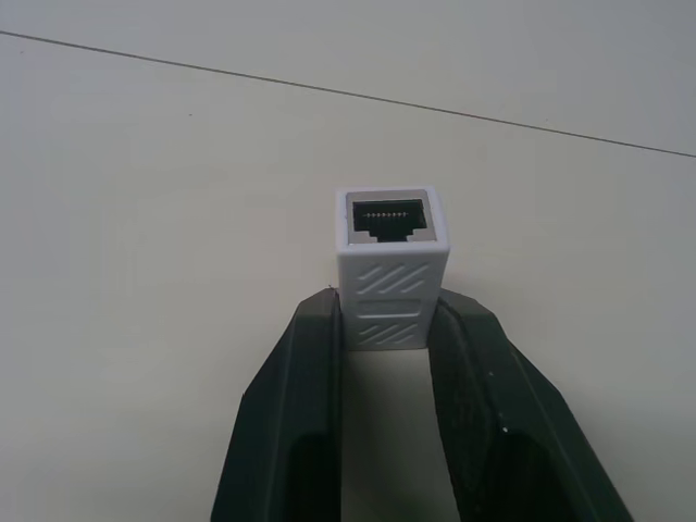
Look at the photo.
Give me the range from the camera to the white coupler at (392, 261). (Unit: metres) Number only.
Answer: 0.078
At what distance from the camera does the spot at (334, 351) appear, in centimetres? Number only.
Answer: 6.9
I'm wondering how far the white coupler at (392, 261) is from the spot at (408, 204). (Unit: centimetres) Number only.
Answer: 1.2
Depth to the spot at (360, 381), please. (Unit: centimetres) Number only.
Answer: 9.7
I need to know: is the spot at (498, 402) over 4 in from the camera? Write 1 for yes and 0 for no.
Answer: 0
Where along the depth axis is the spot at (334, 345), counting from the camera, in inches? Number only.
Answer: 2.8
